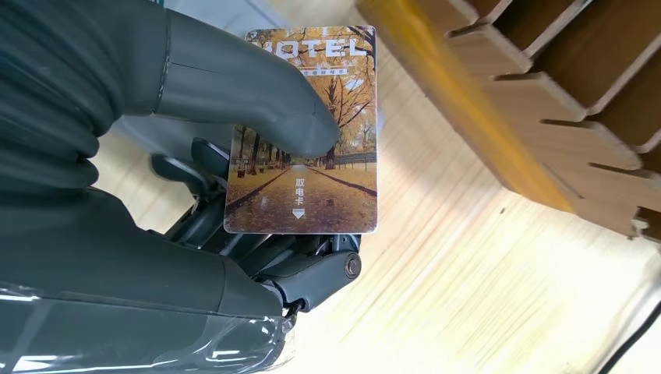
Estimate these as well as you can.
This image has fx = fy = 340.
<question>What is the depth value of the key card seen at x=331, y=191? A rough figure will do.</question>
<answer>Depth: 12 centimetres.</answer>
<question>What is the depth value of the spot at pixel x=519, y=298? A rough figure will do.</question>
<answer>Depth: 27 centimetres.</answer>
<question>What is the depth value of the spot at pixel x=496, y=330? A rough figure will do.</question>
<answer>Depth: 27 centimetres.</answer>
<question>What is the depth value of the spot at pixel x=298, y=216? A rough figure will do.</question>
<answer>Depth: 12 centimetres.</answer>
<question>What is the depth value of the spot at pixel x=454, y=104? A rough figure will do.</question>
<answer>Depth: 20 centimetres.</answer>
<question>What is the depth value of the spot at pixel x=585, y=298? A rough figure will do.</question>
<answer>Depth: 29 centimetres.</answer>
